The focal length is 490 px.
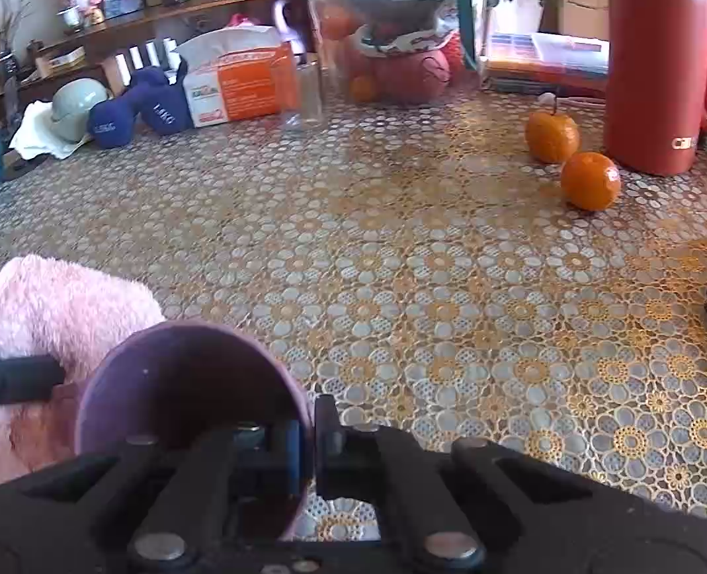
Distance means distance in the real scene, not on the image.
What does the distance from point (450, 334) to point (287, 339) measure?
0.096 meters

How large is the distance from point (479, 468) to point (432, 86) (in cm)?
50.5

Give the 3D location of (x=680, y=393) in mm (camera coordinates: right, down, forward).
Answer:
(187, 59, 230)

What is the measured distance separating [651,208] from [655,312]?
0.126m

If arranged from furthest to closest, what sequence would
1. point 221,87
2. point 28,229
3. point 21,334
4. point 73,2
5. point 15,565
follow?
1. point 73,2
2. point 221,87
3. point 28,229
4. point 21,334
5. point 15,565

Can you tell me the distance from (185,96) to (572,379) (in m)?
0.505

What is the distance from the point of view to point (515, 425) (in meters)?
0.234

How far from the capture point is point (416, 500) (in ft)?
0.227

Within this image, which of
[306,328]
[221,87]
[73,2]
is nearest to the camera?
[306,328]

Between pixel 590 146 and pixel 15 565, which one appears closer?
pixel 15 565

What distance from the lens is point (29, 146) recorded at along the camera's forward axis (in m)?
0.534

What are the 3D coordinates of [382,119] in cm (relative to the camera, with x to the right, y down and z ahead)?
(3.4, -18.1, 51.3)

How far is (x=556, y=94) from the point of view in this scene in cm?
52.9

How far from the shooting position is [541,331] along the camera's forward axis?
27.7 centimetres

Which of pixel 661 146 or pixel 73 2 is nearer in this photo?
pixel 661 146

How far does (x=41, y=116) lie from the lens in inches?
22.81

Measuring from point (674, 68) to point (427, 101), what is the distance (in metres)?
0.283

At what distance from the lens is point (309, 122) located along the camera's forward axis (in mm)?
499

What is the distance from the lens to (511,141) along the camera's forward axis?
455 millimetres

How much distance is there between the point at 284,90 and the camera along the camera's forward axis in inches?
19.39

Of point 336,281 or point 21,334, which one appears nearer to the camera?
point 21,334

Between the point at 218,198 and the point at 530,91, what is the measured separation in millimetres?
390

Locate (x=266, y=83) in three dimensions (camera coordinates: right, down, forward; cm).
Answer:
(-9.5, -23.3, 52.4)
